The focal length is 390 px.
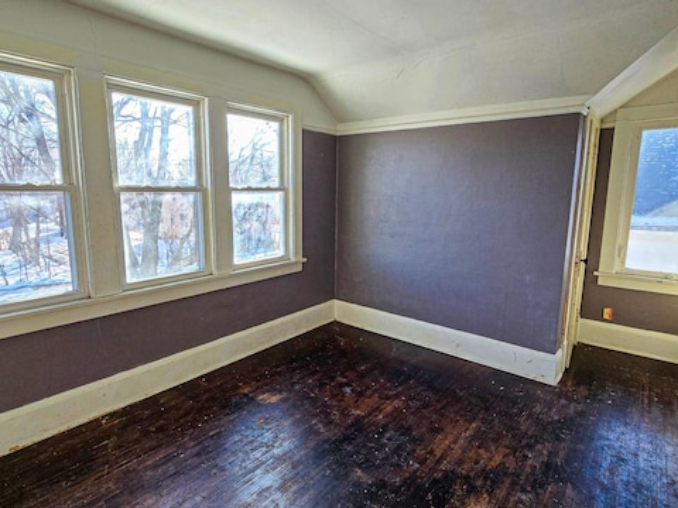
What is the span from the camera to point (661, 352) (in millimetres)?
3482

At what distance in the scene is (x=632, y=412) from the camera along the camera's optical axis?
8.77 feet

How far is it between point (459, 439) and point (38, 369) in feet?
8.25

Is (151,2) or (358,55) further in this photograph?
(358,55)

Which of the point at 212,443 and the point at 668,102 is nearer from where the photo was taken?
the point at 212,443

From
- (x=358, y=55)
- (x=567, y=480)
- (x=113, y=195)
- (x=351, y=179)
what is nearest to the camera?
(x=567, y=480)

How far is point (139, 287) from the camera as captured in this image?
103 inches

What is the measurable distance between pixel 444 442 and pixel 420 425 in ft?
0.65

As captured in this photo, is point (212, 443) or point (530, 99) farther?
point (530, 99)

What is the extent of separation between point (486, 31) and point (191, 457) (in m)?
3.07

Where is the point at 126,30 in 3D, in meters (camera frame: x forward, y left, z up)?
(2.37, 1.32, 1.39)

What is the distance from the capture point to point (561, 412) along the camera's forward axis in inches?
105

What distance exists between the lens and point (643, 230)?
3473mm

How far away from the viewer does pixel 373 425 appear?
8.08 feet

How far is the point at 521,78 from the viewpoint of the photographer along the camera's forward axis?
9.09ft

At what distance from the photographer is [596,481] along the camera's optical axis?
6.62 feet

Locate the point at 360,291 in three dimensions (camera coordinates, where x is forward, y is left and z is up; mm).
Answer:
(4189, -230, -405)

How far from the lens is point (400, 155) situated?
3699 mm

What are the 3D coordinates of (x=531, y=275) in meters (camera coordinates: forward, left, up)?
(3.12, -1.52, -0.17)

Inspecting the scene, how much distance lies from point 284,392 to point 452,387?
1.27m

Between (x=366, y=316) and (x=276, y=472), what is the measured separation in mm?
2259

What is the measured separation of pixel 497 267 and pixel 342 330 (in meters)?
1.68

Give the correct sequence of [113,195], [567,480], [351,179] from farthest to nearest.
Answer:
[351,179] → [113,195] → [567,480]
